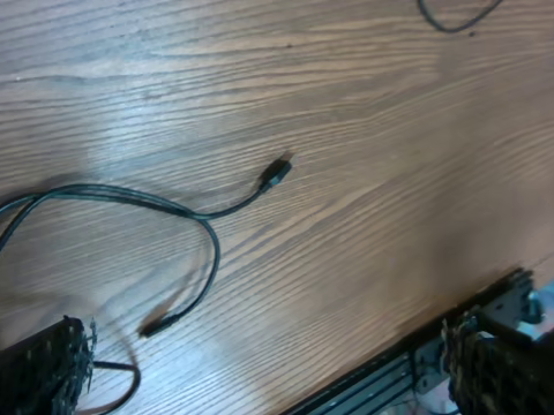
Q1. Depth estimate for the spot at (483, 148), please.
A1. around 47.4 cm

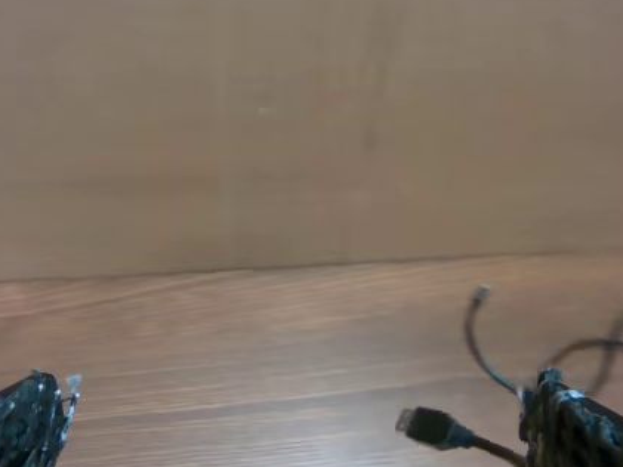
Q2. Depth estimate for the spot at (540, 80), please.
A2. around 43.2 cm

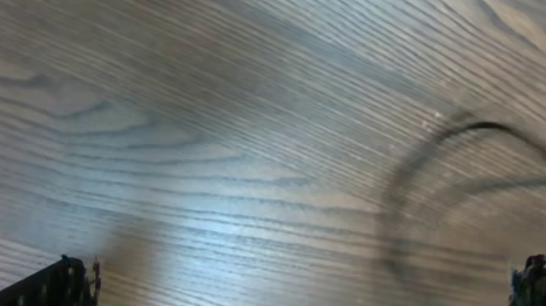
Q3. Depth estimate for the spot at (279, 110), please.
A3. around 29.0 cm

